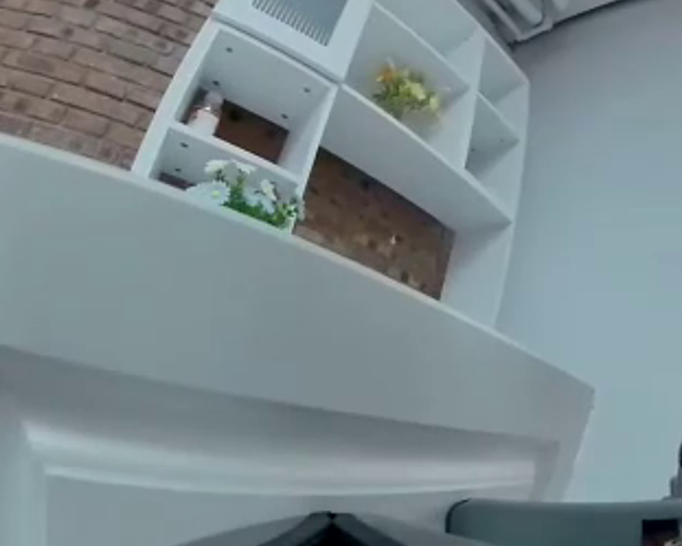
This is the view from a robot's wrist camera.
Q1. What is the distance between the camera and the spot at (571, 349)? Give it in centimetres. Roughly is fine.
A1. 96 cm

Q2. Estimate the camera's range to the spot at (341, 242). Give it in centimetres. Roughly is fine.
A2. 106 cm

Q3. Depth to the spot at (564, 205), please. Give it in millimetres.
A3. 1187 mm

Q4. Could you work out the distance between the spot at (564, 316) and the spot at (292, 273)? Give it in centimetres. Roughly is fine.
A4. 123 cm

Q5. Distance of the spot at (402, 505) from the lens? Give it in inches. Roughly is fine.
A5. 4 in

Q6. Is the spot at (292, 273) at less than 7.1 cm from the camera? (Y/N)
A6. N

